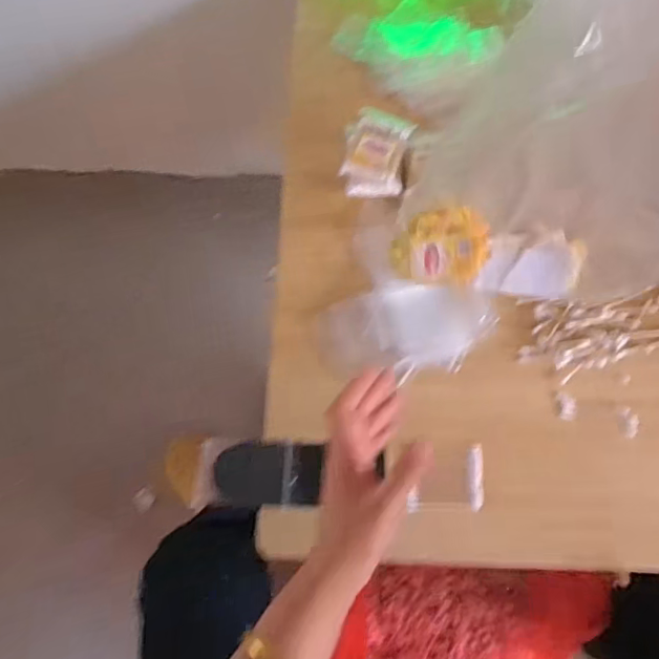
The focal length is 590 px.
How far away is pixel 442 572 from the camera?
0.878 m

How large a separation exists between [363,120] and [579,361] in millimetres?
350

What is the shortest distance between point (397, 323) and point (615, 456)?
9.92 inches

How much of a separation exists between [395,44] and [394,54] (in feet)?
0.061

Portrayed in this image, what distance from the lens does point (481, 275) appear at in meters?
0.397

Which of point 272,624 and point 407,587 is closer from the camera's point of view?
point 272,624

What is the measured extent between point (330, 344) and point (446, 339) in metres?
0.124

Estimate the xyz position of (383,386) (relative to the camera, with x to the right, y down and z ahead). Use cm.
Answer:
(4.4, 4.7, 48.9)

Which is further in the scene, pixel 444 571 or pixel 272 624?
pixel 444 571

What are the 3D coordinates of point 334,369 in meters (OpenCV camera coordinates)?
(0.005, 0.043, 0.640)

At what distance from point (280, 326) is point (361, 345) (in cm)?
8.9

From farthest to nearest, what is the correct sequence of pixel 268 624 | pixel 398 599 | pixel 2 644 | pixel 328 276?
pixel 398 599, pixel 2 644, pixel 328 276, pixel 268 624

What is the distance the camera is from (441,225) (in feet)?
1.187

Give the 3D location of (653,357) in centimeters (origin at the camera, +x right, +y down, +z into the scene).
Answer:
(33.2, 2.9, 61.1)

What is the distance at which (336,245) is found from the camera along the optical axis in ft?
2.214

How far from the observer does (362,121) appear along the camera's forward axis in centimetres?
66.9

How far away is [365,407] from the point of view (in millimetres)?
476

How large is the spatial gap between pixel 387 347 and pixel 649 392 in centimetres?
26.7

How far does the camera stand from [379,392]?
48.6 cm

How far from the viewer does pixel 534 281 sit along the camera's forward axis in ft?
1.308

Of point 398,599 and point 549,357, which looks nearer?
point 549,357

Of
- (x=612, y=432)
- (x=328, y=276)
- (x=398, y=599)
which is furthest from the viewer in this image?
(x=398, y=599)

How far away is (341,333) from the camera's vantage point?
0.632 metres
